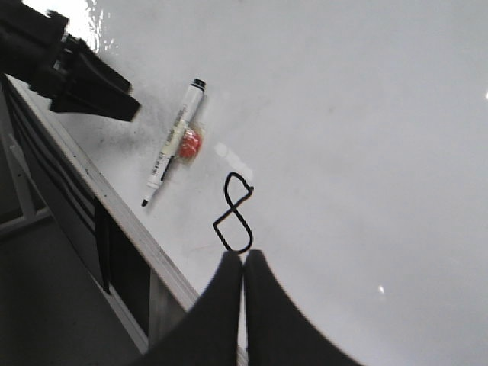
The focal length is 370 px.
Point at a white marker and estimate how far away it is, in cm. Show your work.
Position in the image: (194, 95)
Endpoints: (143, 206), (201, 80)
Apparent span = √((201 - 143)² + (206 - 80)²) = 139 px
Real span ≈ 13.7 cm
Distance from the camera = focal length · real span / apparent span = 370 · 13.7 / 139 = 36.5 cm
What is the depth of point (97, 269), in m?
0.71
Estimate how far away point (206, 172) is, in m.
0.36
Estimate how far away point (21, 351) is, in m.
1.06
